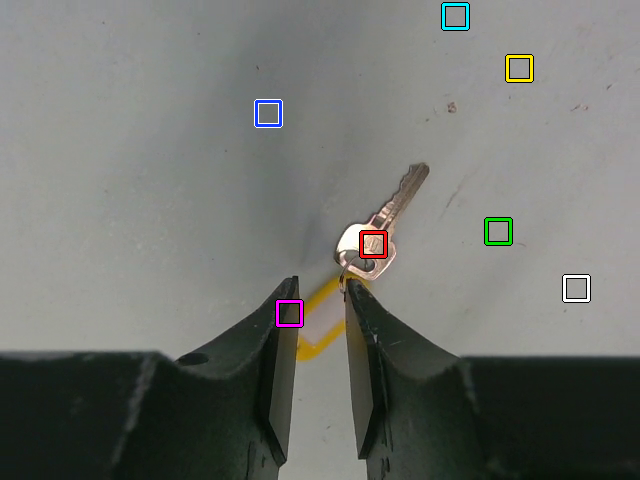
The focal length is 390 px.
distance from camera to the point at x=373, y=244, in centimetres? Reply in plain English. 16.6 cm.
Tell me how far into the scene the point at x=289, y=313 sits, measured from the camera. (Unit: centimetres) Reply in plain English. Roughly 11.3 cm from the viewpoint.
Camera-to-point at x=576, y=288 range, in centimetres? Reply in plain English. 20.2 cm from the camera.
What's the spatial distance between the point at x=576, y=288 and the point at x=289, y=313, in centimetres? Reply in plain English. approx 16.7 cm
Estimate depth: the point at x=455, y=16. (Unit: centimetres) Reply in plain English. That's 14.3 cm.
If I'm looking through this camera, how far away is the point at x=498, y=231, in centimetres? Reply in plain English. It's roughly 17.9 cm from the lens.
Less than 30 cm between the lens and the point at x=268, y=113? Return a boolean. true
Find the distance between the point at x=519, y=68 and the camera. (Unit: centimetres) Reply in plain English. It's roughly 15.5 cm from the lens.
